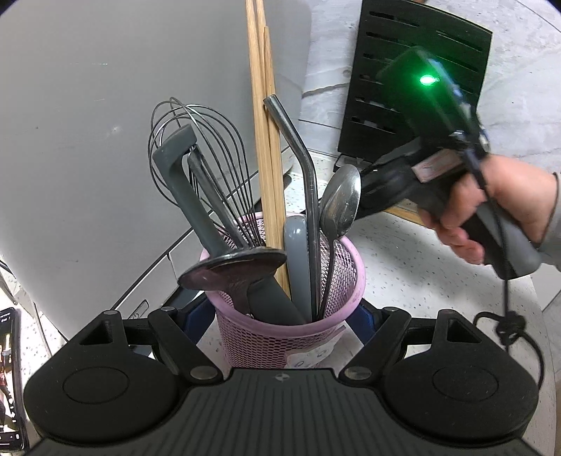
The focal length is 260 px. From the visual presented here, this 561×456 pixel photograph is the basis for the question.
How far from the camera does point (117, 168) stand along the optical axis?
10.7 cm

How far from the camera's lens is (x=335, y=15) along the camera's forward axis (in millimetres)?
255

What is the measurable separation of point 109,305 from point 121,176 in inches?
2.84

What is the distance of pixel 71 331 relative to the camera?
95 mm

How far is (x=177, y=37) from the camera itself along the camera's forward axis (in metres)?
0.10

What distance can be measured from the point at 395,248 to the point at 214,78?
0.27m

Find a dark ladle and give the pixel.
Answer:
(235, 268)

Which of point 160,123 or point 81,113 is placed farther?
point 160,123

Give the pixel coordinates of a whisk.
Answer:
[200, 168]

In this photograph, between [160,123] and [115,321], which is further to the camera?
[160,123]

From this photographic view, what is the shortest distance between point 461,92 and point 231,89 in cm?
25.4

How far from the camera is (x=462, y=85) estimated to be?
0.21m

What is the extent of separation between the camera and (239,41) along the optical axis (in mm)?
157

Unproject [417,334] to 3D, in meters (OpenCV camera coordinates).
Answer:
(0.051, 0.037, 0.081)

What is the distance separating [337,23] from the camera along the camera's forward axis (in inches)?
10.26

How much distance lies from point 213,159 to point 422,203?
16.1 centimetres

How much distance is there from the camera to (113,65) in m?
0.08

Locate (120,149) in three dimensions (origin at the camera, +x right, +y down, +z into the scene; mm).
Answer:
(-75, -39, 104)

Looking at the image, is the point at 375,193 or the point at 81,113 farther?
the point at 375,193
